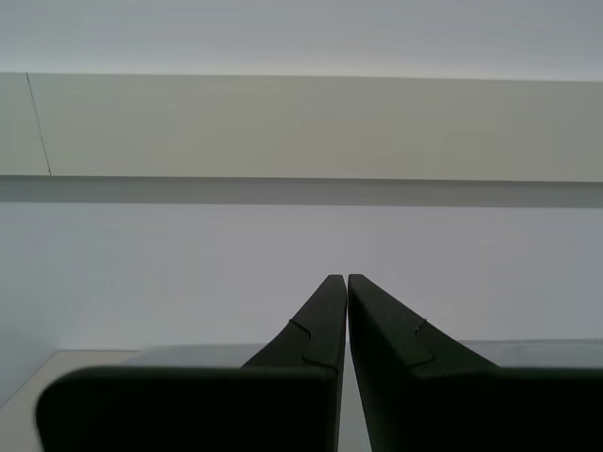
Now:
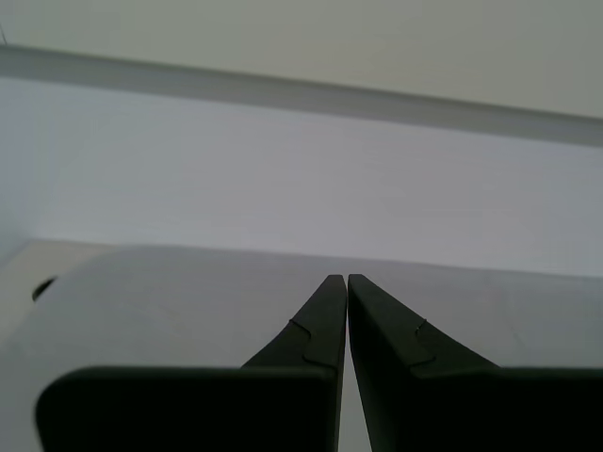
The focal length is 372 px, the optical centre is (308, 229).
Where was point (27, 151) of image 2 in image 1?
[62, 259]
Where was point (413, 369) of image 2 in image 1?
on the gripper
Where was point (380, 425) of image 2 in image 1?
on the gripper
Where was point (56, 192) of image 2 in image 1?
[86, 296]
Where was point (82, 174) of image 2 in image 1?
[111, 276]
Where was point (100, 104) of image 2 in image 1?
[129, 211]
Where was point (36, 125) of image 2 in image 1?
[71, 236]
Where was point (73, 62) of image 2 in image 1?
[106, 178]
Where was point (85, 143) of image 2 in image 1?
[114, 247]
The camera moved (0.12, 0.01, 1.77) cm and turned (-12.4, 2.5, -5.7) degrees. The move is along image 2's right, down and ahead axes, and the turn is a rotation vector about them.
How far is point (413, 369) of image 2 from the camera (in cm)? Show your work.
In image 1: it moves with the camera, so can't triangulate
Depth by eye ≈ 5.6 cm
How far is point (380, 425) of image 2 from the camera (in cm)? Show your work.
In image 1: it moves with the camera, so can't triangulate
Depth by eye ≈ 7.2 cm
